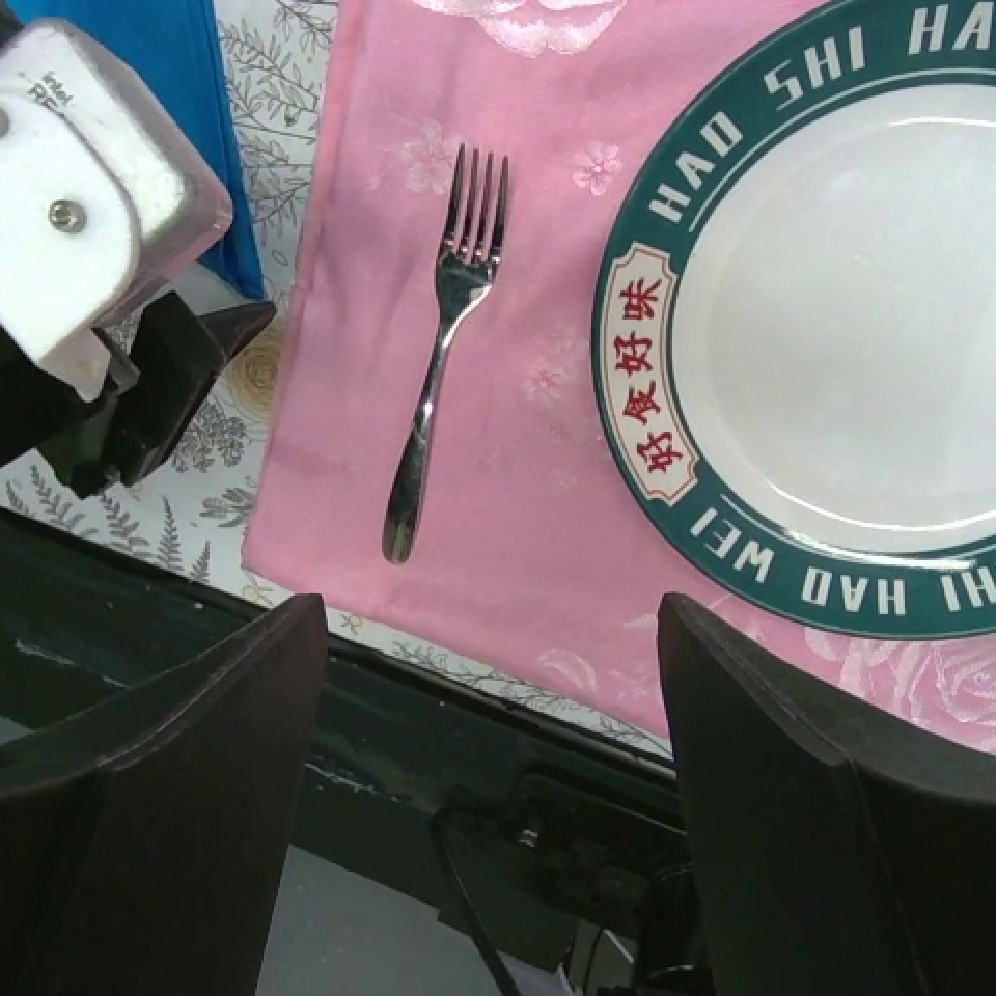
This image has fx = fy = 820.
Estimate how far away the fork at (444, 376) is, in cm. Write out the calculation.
Real size ≈ 16.0 cm
Edges: (408, 560), (489, 153)
Size in the image = √((489 − 408)² + (560 − 153)²) = 415 px
Distance from the camera = focal length × real size ÷ size in the image = 820 × 16.0 ÷ 415 = 31.6 cm
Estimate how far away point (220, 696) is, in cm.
9.6
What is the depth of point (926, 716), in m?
0.306
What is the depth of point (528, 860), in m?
0.380
